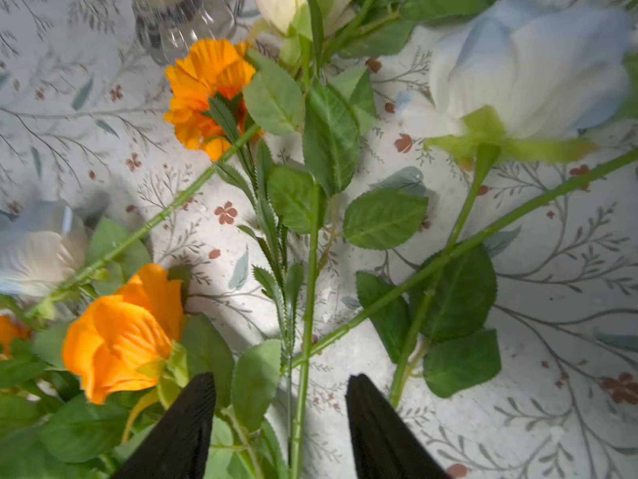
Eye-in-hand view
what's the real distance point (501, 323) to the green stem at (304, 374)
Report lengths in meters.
It comes to 0.12 m.

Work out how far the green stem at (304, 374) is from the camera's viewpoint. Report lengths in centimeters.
About 17 cm from the camera.

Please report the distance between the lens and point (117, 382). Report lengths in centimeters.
Estimated at 14 cm.

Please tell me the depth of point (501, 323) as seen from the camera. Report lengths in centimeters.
The depth is 17 cm.

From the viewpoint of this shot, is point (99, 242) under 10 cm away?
No.

